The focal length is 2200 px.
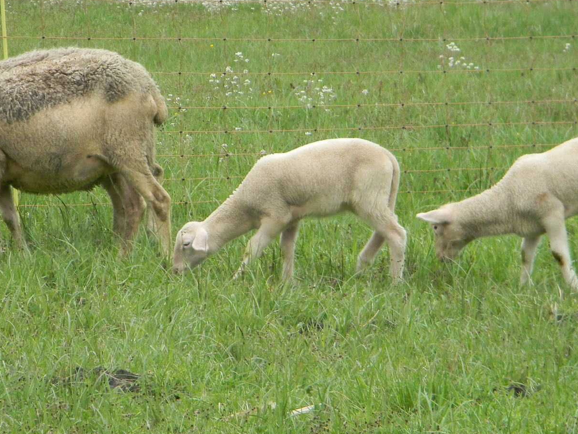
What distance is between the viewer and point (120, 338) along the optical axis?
12293mm

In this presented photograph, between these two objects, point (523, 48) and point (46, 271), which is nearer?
point (46, 271)

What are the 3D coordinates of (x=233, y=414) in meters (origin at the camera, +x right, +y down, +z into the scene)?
(-0.27, 0.95, 10.58)

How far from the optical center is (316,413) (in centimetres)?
1062

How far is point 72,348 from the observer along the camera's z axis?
38.8 ft

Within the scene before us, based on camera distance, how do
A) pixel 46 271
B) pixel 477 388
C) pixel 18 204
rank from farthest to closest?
pixel 18 204 → pixel 46 271 → pixel 477 388

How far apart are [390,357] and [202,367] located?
1027 mm

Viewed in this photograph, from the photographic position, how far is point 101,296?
13.5 metres

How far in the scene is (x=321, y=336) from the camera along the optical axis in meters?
12.6

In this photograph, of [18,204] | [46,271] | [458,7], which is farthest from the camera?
[458,7]

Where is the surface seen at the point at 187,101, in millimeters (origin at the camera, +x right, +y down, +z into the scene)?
(-1009, -1151, 21845)

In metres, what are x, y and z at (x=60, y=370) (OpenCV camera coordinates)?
(-1.17, 0.79, 11.25)

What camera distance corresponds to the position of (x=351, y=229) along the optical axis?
1726 cm

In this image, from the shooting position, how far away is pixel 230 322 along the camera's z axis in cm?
1288

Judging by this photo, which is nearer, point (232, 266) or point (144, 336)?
point (144, 336)

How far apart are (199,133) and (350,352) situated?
8.18 metres

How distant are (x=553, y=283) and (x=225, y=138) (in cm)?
591

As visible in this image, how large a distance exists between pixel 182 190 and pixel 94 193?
30.1 inches

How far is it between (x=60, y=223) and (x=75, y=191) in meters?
0.40

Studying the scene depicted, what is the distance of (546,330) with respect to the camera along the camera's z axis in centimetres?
1243

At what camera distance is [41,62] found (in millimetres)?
15768

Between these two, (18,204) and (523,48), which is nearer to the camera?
(18,204)

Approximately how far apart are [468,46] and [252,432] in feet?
56.9
